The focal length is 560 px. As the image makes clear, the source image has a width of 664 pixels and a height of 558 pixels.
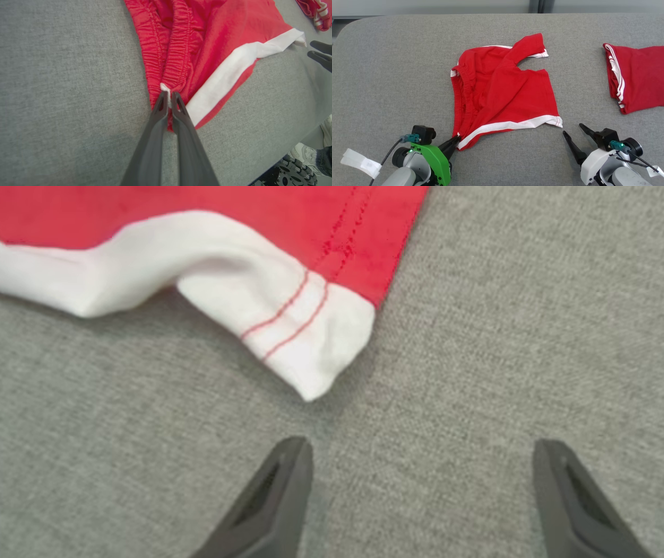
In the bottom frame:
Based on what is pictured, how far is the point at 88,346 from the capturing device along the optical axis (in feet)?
0.46

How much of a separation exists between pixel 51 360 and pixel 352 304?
0.07 metres

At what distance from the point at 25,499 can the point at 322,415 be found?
0.07m

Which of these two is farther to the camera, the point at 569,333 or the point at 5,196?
the point at 5,196

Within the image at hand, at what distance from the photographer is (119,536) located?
114 mm

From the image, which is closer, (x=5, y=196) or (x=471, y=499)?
(x=471, y=499)

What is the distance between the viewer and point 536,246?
0.429 feet

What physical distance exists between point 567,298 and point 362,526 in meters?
0.07

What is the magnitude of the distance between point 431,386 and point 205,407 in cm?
4.8

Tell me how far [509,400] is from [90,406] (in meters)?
0.09

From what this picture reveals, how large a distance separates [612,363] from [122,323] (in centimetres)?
11.2

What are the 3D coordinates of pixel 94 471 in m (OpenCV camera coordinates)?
(-0.049, 0.021, 0.122)

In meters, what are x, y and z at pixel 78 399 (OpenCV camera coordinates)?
(-0.056, 0.006, 0.132)

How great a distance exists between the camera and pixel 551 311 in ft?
0.40

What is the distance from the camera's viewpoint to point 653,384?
0.353 feet

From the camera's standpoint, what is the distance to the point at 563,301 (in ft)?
0.40

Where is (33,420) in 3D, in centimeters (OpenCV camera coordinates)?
(-6.7, 1.1, 13.3)

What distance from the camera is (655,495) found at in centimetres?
9.7

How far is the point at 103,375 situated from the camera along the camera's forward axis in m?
0.13

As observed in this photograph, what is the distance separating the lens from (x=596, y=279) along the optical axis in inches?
4.84

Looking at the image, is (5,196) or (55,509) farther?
(5,196)
